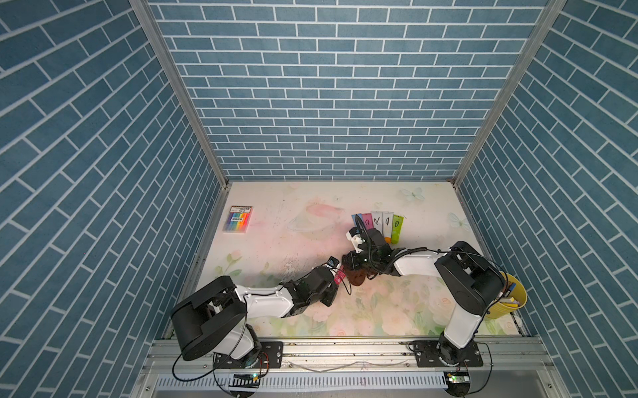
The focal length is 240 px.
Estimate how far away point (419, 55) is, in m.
0.822
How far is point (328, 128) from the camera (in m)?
1.037
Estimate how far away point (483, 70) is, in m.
0.869
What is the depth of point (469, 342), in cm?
64.8
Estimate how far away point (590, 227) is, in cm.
62.7
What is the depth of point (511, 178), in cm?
90.4
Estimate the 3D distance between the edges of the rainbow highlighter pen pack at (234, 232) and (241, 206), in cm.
12.7
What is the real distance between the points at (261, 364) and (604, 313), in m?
0.916
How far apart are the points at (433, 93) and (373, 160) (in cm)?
37.3
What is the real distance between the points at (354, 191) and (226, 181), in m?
0.651
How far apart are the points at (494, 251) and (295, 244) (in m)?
0.812
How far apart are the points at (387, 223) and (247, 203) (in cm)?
63.9
